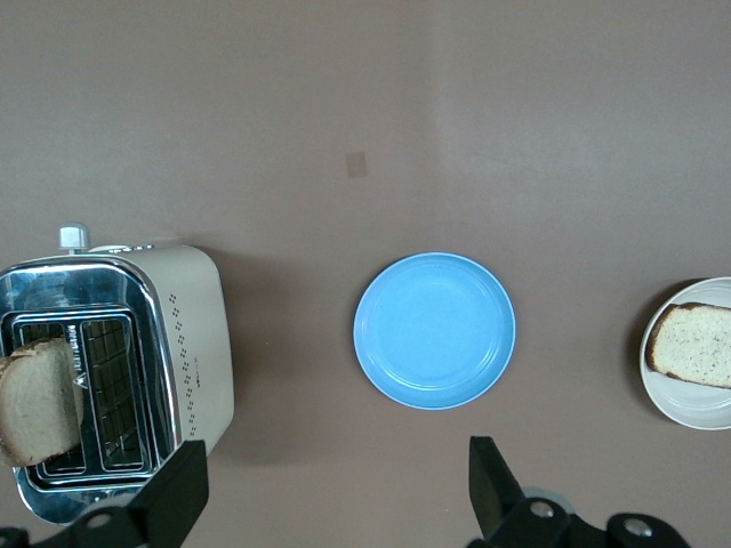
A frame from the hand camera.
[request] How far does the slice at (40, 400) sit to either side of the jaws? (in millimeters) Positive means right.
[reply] -269
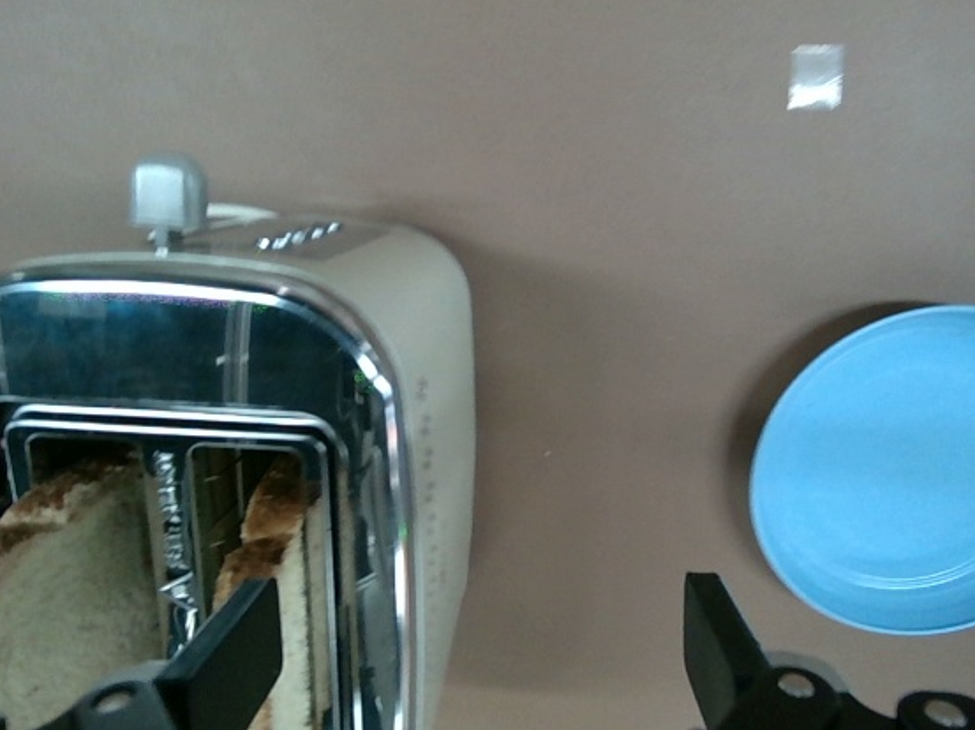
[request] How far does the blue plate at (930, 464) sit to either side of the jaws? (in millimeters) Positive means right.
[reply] 241
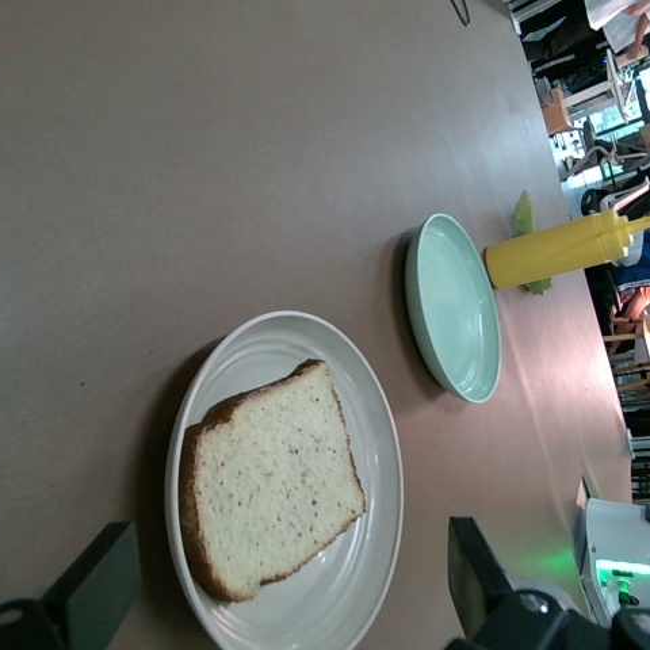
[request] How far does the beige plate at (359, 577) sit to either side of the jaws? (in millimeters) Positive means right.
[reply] 30
